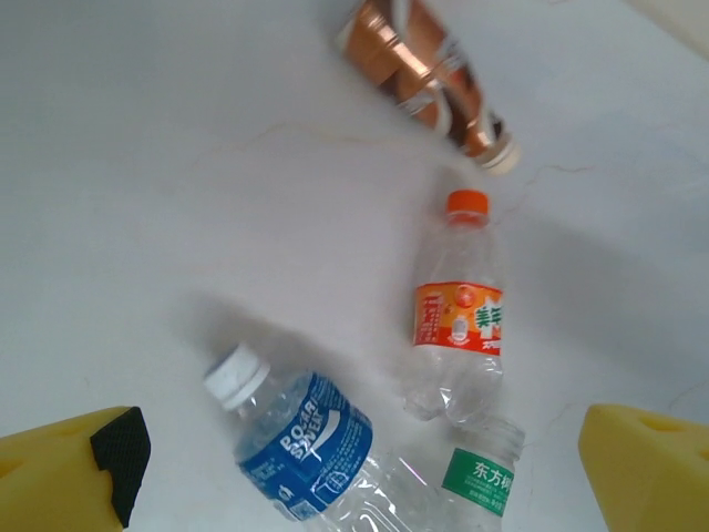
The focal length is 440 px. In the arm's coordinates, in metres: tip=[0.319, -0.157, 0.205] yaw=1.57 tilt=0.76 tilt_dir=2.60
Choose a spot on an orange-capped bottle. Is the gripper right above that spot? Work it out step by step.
Orange-capped bottle: pixel (456, 316)
Where the gripper would land: (240, 383)
Offset right in the picture ≈ 0.127 m
Offset up in the picture ≈ 0.034 m
Picture right, in the arm's axes = (cos(yaw), sin(yaw)) = (cos(1.57), sin(1.57)) = (0.001, 1.000)
Picture up, in the arm's axes = (-sin(yaw), cos(yaw)) = (-1.000, 0.001)
Move = offset right × picture right + offset up × picture up = 0.127 × (0.001, 1.000) + 0.034 × (-1.000, 0.001) = (-0.034, 0.127) m
New position = tip + move = (0.319, -0.157) + (-0.034, 0.127) = (0.285, -0.030) m
Distance to move = √((-0.034)² + 0.127²) = 0.131 m
Lined up (within 0.02 m)? 0.131 ≥ 0.02, so no
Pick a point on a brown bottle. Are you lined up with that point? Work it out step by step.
Brown bottle: pixel (427, 72)
Where the gripper would land: (240, 383)
Offset right in the picture ≈ 0.110 m
Offset up in the picture ≈ 0.192 m
Picture right, in the arm's axes = (cos(yaw), sin(yaw)) = (cos(1.57), sin(1.57)) = (0.001, 1.000)
Picture up, in the arm's axes = (-sin(yaw), cos(yaw)) = (-1.000, 0.001)
Move = offset right × picture right + offset up × picture up = 0.110 × (0.001, 1.000) + 0.192 × (-1.000, 0.001) = (-0.192, 0.110) m
New position = tip + move = (0.319, -0.157) + (-0.192, 0.110) = (0.127, -0.047) m
Distance to move = √((-0.192)² + 0.110²) = 0.221 m
Lined up (within 0.02 m)? 0.221 ≥ 0.02, so no
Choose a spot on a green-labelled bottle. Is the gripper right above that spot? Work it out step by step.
Green-labelled bottle: pixel (479, 477)
Where the gripper would land: (240, 383)
Offset right in the picture ≈ 0.149 m
Offset up in the picture ≈ -0.065 m
Picture right, in the arm's axes = (cos(yaw), sin(yaw)) = (cos(1.57), sin(1.57)) = (0.001, 1.000)
Picture up, in the arm's axes = (-sin(yaw), cos(yaw)) = (-1.000, 0.001)
Move = offset right × picture right + offset up × picture up = 0.149 × (0.001, 1.000) + (-0.065) × (-1.000, 0.001) = (0.065, 0.149) m
New position = tip + move = (0.319, -0.157) + (0.065, 0.149) = (0.384, -0.008) m
Distance to move = √(0.065² + 0.149²) = 0.163 m
Lined up (within 0.02 m)? 0.163 ≥ 0.02, so no
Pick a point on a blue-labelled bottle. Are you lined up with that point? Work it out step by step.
Blue-labelled bottle: pixel (299, 438)
Where the gripper would land: (240, 383)
Offset right in the picture ≈ 0.026 m
Offset up in the picture ≈ -0.026 m
Picture right, in the arm's axes = (cos(yaw), sin(yaw)) = (cos(1.57), sin(1.57)) = (0.001, 1.000)
Picture up, in the arm's axes = (-sin(yaw), cos(yaw)) = (-1.000, 0.001)
Move = offset right × picture right + offset up × picture up = 0.026 × (0.001, 1.000) + (-0.026) × (-1.000, 0.001) = (0.026, 0.026) m
New position = tip + move = (0.319, -0.157) + (0.026, 0.026) = (0.345, -0.131) m
Distance to move = √(0.026² + 0.026²) = 0.037 m
Lined up (within 0.02 m)? 0.037 ≥ 0.02, so no
